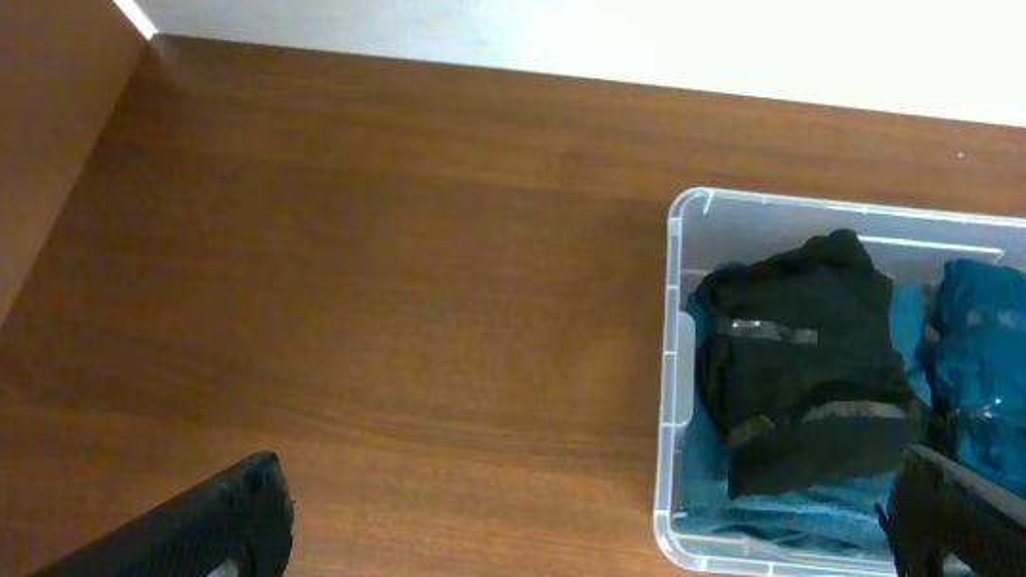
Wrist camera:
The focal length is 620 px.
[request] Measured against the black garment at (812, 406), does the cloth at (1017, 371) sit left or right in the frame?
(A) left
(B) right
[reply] (B)
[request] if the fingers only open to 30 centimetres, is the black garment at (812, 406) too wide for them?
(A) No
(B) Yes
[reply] (A)
